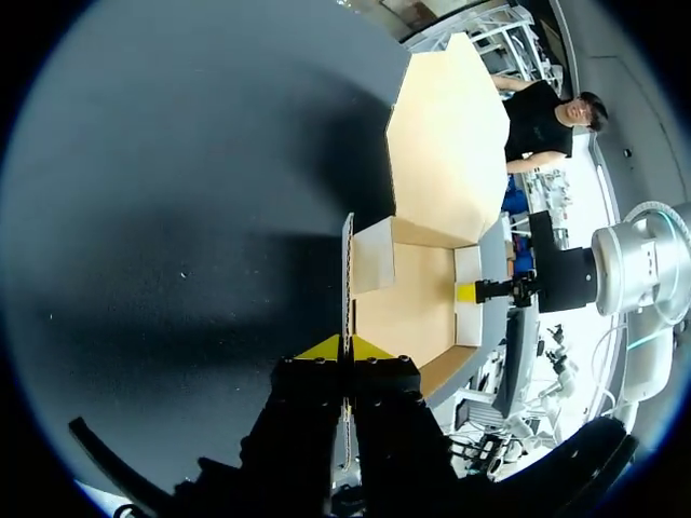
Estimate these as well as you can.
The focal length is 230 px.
Question: How much more distant from the viewpoint is the spot at pixel [364, 248] than the spot at pixel [163, 163]? Answer in a sentence.
Answer: The depth of the spot at pixel [364, 248] exceeds that of the spot at pixel [163, 163] by 6.9 cm.

Question: how far between the spot at pixel [383, 87] and the spot at pixel [280, 93]
Answer in a sentence.
Answer: Going straight from the spot at pixel [383, 87] to the spot at pixel [280, 93] covers 16.9 cm.

Question: How far does the spot at pixel [442, 382] lie from the point of view of this shot? Answer in a sentence.
Answer: The scene depth at the spot at pixel [442, 382] is 18.1 cm.

Question: What depth does the camera see the spot at pixel [383, 87] at? Answer in a sentence.
Answer: Along the camera's viewing axis, the spot at pixel [383, 87] is 24.4 cm out.

Question: Is it the spot at pixel [433, 390] or the spot at pixel [274, 71] that's closer to the camera? Answer in a sentence.
Answer: Between the spot at pixel [274, 71] and the spot at pixel [433, 390], the nearer to the camera turns out to be the spot at pixel [274, 71].

Question: How far does the spot at pixel [280, 93] lie from the point of view of this shot? Answer in a sentence.
Answer: The distance from the camera to the spot at pixel [280, 93] is 14.7 cm.

